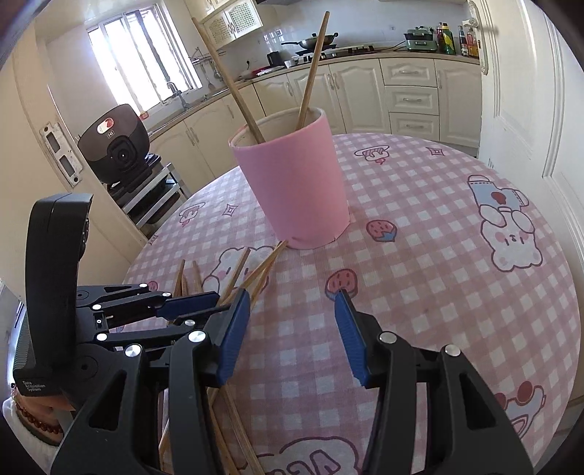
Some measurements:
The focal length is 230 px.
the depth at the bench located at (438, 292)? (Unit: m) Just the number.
0.136
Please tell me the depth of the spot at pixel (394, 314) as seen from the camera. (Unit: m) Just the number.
0.139
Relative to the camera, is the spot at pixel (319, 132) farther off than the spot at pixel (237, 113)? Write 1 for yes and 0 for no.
0
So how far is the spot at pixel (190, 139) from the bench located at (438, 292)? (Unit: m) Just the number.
1.722
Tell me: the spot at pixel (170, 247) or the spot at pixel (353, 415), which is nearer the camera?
spot at pixel (353, 415)
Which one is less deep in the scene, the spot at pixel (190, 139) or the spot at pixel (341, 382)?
spot at pixel (341, 382)
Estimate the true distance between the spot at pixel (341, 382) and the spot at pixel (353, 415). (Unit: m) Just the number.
0.025
